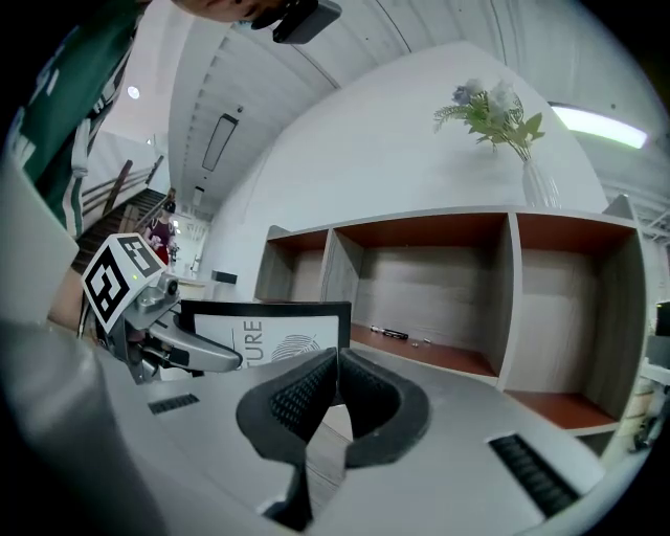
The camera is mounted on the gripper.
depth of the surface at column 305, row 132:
1022 mm.
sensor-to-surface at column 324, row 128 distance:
846 mm.
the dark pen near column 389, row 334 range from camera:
345 mm.
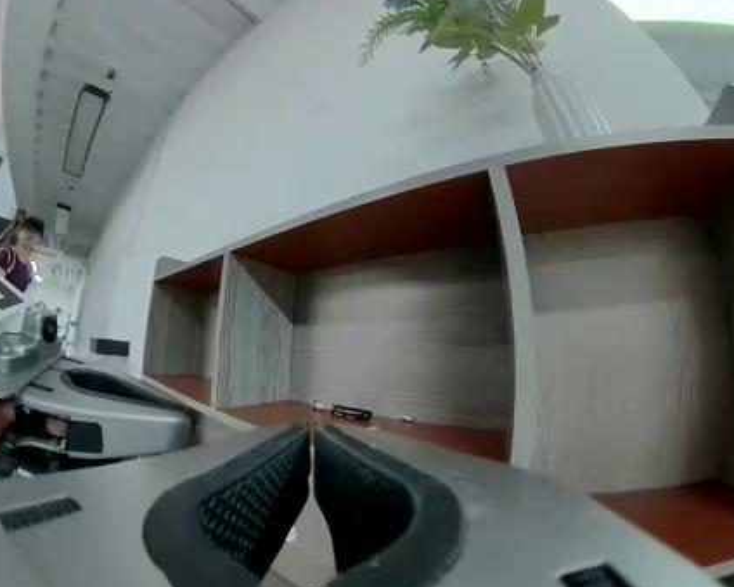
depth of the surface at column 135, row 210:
1235 mm.
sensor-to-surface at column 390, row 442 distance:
88 mm.
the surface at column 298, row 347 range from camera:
418 mm.
